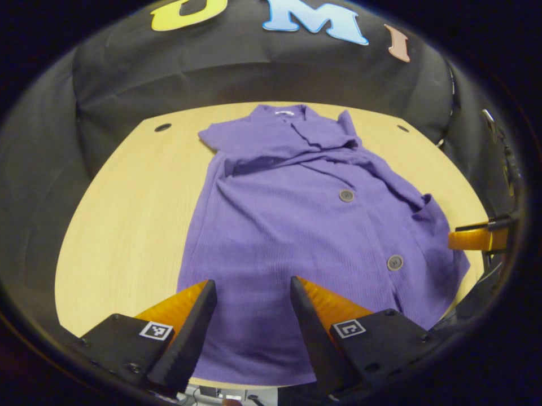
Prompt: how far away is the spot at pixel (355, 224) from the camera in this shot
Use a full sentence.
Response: The distance between the camera and the spot at pixel (355, 224) comes out to 25.0 centimeters.

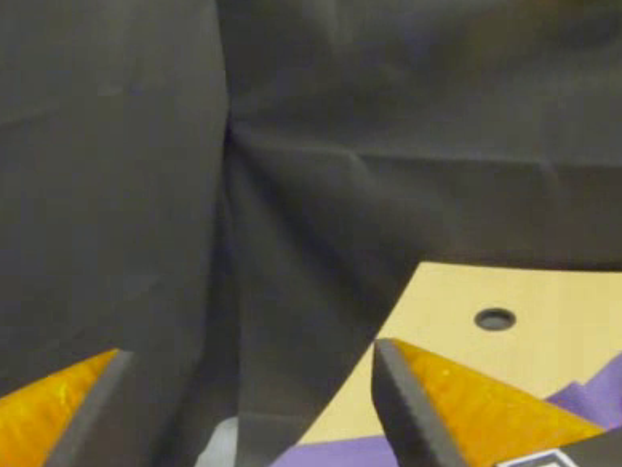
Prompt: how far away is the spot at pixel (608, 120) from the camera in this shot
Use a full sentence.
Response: The distance between the camera and the spot at pixel (608, 120) comes out to 70.8 centimeters.

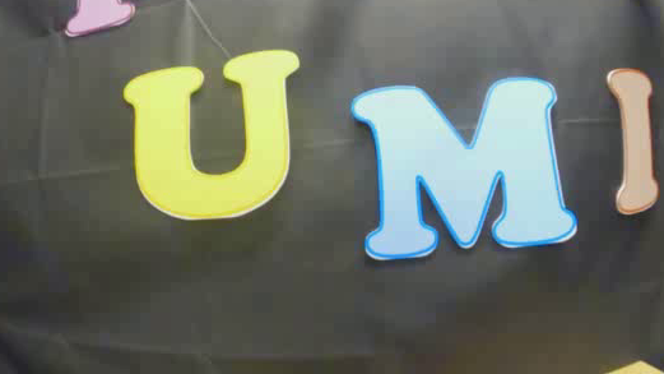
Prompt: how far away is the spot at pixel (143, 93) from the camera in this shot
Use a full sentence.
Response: The distance between the camera and the spot at pixel (143, 93) comes out to 83.3 centimeters.

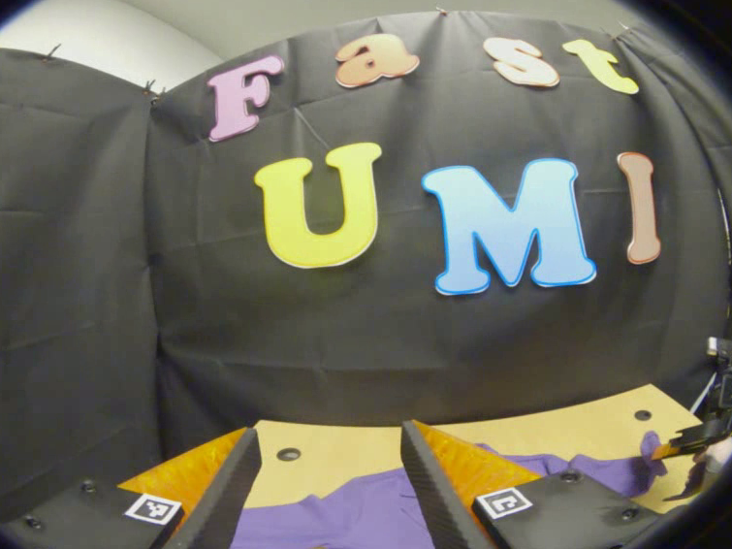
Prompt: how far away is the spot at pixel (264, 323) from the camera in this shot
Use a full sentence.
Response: The distance between the camera and the spot at pixel (264, 323) comes out to 85.7 centimeters.

